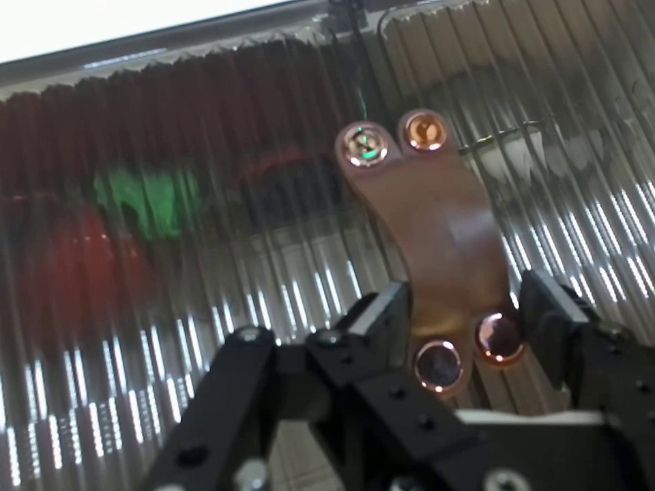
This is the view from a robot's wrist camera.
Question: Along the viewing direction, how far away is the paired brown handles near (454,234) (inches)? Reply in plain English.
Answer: Close to 6.7 inches.

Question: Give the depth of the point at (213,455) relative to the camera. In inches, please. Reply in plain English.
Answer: The camera is 3.3 inches from the point at (213,455).

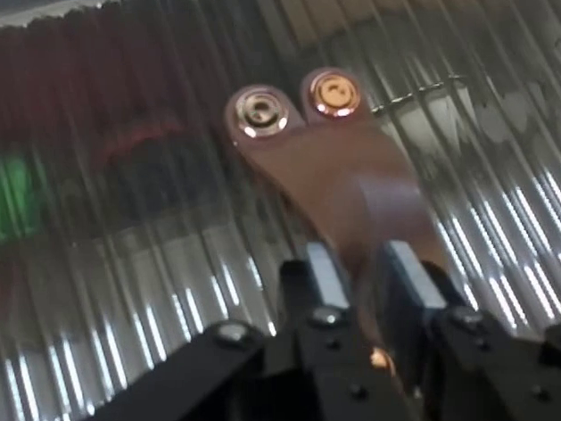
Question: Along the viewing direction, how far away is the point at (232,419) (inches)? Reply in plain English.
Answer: Close to 4.4 inches.

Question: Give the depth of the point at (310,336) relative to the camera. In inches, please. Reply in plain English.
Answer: The camera is 4.9 inches from the point at (310,336).

